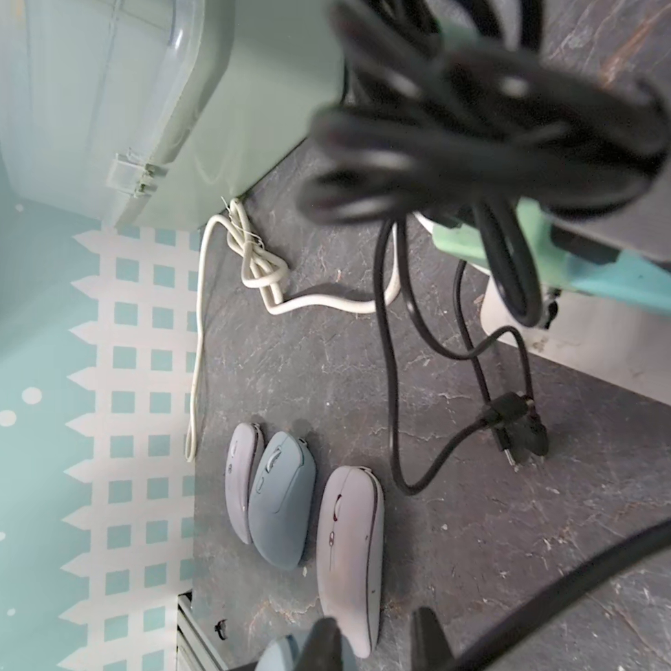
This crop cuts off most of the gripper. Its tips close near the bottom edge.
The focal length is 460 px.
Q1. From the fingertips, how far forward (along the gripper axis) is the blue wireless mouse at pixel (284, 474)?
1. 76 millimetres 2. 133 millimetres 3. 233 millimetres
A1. 3

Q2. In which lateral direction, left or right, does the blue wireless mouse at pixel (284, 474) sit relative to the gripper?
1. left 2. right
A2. 1

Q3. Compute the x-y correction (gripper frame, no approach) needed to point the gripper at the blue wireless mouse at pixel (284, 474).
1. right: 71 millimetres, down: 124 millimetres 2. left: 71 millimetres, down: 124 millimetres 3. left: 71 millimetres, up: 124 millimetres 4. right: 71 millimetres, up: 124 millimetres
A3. 2

